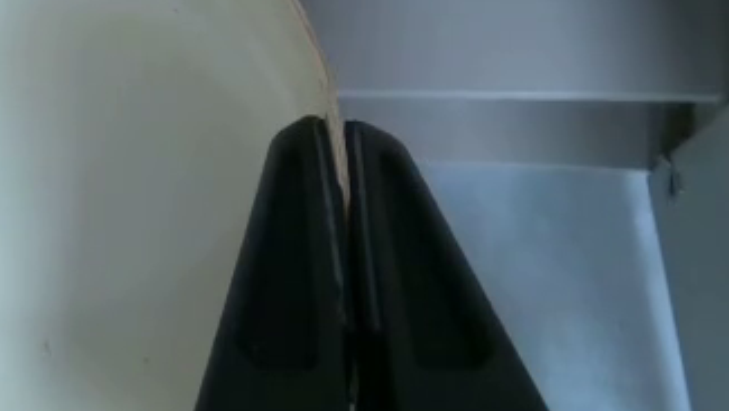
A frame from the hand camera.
Of the spot at pixel x=629, y=10 and the spot at pixel x=447, y=111, the more remote from the camera is the spot at pixel x=447, y=111.
Looking at the spot at pixel x=691, y=311 and the spot at pixel x=541, y=160, the one further back is the spot at pixel x=541, y=160.
The distance between the camera and the spot at pixel x=409, y=75 comes out to 0.615 m.
The spot at pixel x=519, y=126 lies at roughly 0.873 m from the camera.
The estimated depth of the spot at pixel x=586, y=201 from the camera is 0.951 m.
The real-world distance between the spot at pixel x=409, y=75 and the spot at pixel x=629, y=10 is approximately 0.174 m.
